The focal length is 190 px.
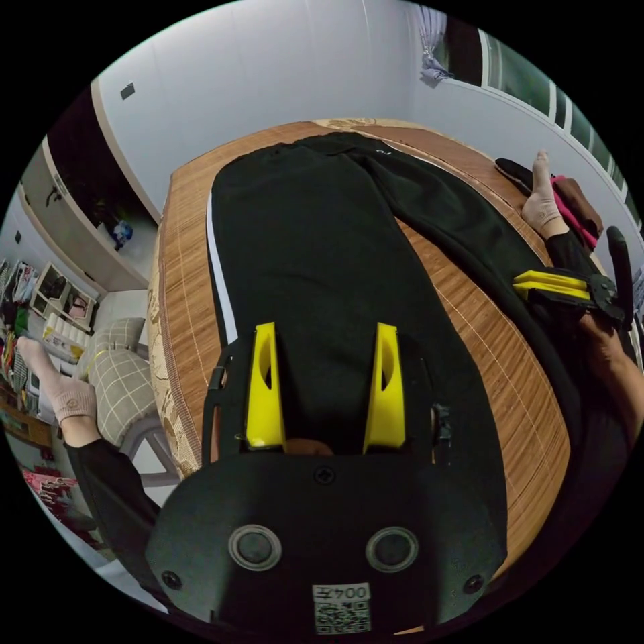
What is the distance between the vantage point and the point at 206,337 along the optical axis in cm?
21.3

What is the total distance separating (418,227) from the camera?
277mm

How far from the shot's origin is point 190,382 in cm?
18.9

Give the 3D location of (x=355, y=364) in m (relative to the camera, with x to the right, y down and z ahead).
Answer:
(0.029, 0.035, 0.176)

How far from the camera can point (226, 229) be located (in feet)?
0.921

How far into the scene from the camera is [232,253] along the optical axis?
0.255 m

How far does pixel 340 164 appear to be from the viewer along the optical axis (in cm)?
32.4

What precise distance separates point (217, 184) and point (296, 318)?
1.535 ft

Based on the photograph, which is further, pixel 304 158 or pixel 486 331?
pixel 304 158

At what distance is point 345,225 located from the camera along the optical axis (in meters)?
0.259

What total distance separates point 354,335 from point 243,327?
12.5 cm

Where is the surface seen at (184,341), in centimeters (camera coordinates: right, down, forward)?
(-18.7, 1.9, 21.2)

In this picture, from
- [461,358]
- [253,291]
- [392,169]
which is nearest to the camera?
[461,358]

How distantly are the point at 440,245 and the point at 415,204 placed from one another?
0.102 metres

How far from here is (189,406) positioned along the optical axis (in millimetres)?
178

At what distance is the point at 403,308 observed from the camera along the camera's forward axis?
206mm

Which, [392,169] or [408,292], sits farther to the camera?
[392,169]

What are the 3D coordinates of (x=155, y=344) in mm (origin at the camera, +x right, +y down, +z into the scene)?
(-259, 26, 219)

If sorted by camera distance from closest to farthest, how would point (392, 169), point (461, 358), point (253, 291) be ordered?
point (461, 358), point (253, 291), point (392, 169)

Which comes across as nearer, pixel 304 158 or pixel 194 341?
pixel 194 341

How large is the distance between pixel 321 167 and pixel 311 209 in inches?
6.61

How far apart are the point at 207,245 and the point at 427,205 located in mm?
417

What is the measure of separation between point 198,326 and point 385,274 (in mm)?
252
